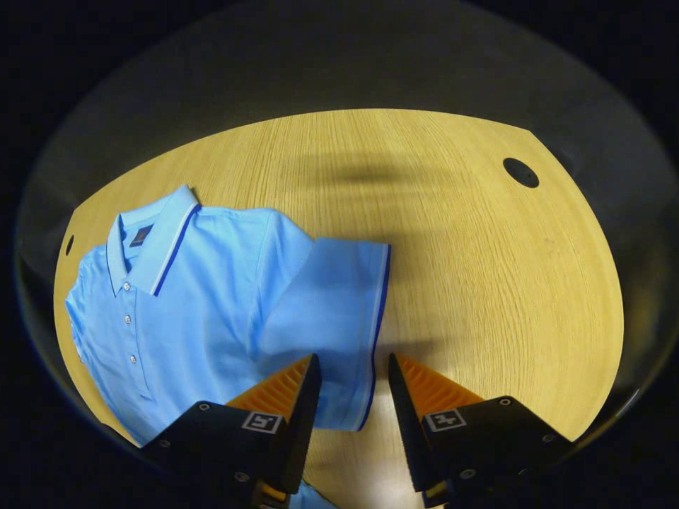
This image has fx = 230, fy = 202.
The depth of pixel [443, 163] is 0.192 m.
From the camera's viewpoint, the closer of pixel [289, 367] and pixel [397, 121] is pixel [289, 367].
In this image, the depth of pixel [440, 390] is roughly 0.082 m.
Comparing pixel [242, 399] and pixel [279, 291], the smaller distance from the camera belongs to pixel [242, 399].
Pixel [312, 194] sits 0.185 m from the camera.
